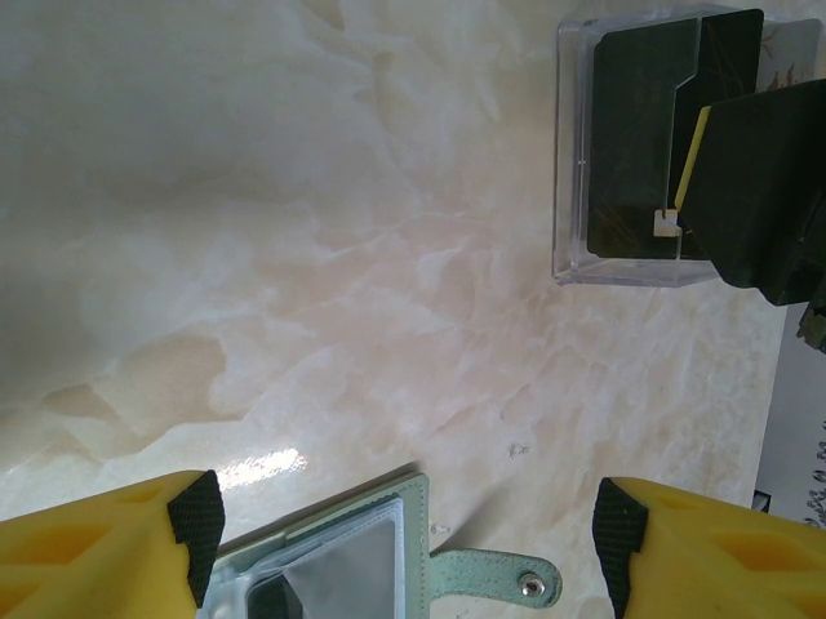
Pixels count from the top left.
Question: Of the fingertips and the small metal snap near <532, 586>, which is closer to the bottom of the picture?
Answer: The small metal snap near <532, 586> is nearer the bottom of the picture than the fingertips.

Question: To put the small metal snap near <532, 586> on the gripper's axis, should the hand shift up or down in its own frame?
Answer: For pointing at the small metal snap near <532, 586>, the required vertical shift in gripper coordinates is down.

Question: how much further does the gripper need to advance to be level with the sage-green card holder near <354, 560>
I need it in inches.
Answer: The sage-green card holder near <354, 560> is 1.7 inches ahead.

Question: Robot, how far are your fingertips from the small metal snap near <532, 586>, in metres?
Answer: 0.139 metres in a straight line.

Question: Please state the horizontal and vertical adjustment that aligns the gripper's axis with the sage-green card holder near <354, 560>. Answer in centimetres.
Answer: The sideways and vertical offset from the gripper's axis to the sage-green card holder near <354, 560> is 1.7 centimetres left and 7.1 centimetres down.

